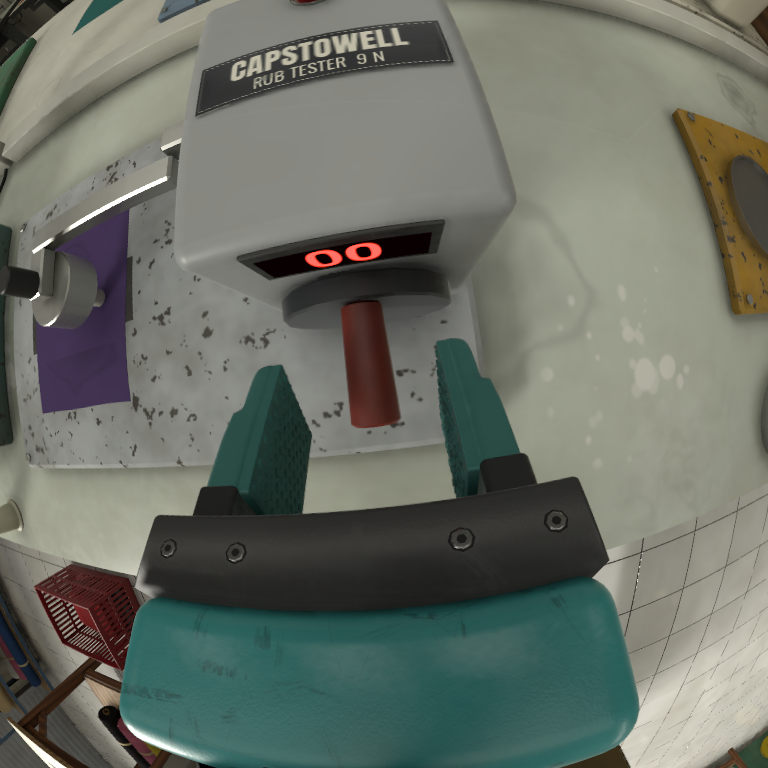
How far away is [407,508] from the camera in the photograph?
0.214 feet

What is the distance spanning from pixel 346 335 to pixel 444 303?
0.195 feet

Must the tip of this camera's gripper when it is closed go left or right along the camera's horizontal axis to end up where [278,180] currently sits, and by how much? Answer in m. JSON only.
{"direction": "left", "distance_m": 0.028}

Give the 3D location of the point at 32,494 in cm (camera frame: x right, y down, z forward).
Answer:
(-48.1, 15.1, 31.0)

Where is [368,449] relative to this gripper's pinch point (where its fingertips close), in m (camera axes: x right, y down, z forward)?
(-0.005, 0.043, 0.121)

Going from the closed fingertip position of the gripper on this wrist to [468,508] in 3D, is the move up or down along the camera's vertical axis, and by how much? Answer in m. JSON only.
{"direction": "down", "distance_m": 0.020}

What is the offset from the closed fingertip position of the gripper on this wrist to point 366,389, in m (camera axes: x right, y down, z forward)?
(-0.001, -0.001, 0.013)

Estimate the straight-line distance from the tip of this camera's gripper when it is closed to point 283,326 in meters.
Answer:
0.142

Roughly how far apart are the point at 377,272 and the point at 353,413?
0.059 meters

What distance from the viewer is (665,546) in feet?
3.450

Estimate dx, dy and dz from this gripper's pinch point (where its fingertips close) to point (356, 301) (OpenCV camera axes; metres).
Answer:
(-0.005, -0.037, 0.014)

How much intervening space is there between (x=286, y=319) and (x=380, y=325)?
0.163ft

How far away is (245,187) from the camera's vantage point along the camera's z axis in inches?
3.96

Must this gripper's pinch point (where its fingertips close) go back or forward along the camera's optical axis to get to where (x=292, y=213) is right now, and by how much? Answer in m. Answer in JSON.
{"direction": "back", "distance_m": 0.031}

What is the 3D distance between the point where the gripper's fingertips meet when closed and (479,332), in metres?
0.141

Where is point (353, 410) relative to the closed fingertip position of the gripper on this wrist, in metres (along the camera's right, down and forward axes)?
(-0.006, 0.008, 0.017)

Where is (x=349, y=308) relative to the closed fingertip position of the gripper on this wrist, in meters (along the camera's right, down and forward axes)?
(-0.008, -0.034, 0.014)

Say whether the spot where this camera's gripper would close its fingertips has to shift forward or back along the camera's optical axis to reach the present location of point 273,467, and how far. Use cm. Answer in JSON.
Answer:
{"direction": "back", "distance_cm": 3.3}

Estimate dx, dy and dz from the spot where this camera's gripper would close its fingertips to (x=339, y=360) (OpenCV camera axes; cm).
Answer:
(-2.5, -1.9, 11.6)

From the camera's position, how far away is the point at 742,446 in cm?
24.9
